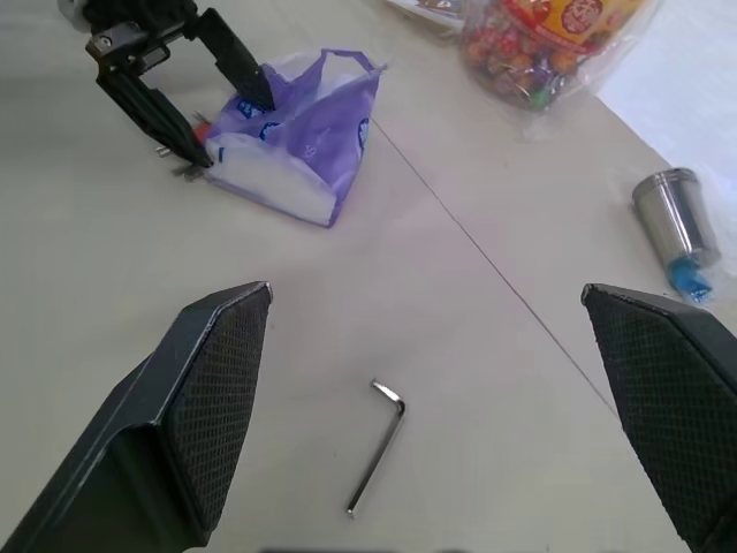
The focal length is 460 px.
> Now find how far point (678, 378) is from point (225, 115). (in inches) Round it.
approx. 12 inches
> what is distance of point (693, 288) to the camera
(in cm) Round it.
approx. 42 centimetres
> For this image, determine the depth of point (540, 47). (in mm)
approx. 460 millimetres
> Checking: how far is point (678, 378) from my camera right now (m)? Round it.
approx. 0.07 metres
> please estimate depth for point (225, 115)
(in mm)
approx. 311 millimetres
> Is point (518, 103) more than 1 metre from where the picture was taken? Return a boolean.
false
